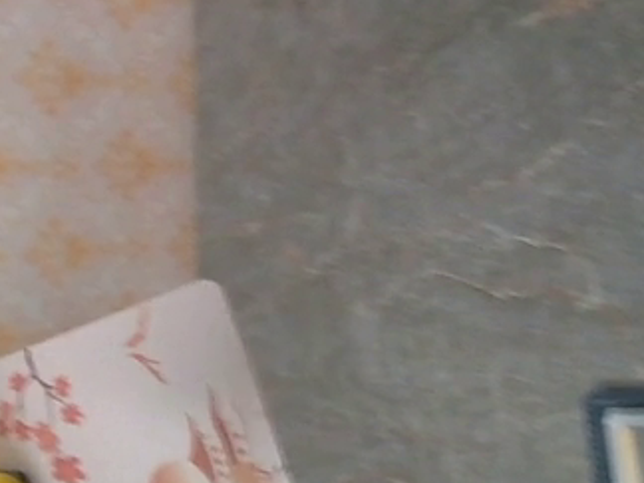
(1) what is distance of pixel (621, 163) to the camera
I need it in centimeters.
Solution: 25.0
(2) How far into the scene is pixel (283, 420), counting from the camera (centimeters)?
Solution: 49.0
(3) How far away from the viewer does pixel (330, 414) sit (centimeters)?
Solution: 43.2
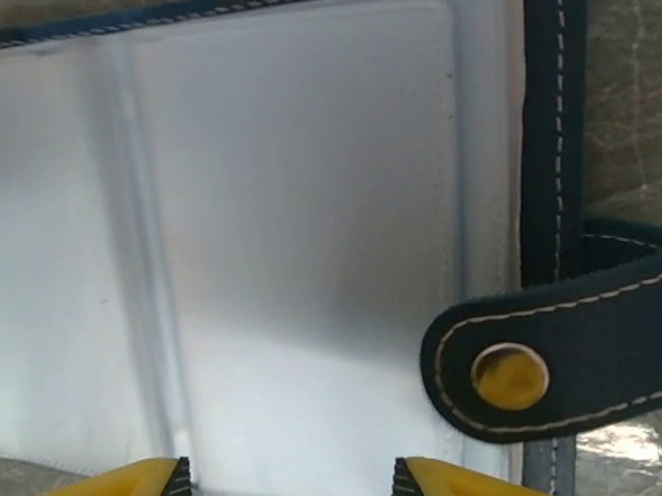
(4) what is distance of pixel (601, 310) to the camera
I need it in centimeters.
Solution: 8.1
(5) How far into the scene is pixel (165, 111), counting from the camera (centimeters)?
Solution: 10.8
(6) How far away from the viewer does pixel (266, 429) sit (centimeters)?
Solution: 12.0
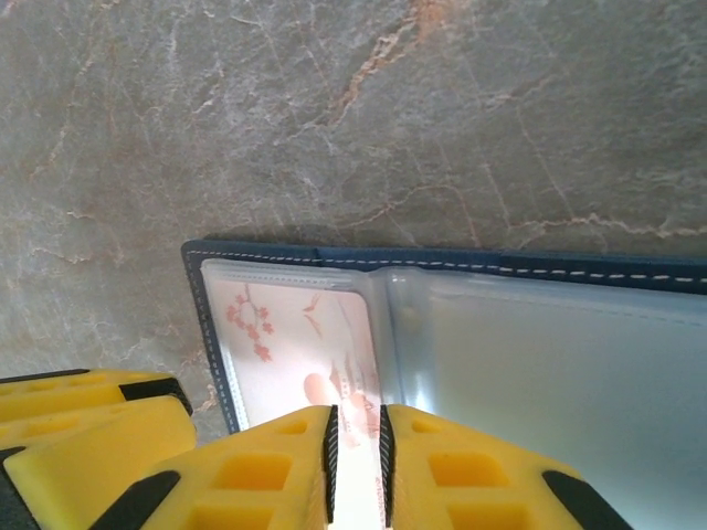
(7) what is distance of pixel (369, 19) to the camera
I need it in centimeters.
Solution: 8.5
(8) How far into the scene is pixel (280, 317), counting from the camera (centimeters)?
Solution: 11.4
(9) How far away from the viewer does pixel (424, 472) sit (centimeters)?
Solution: 6.3
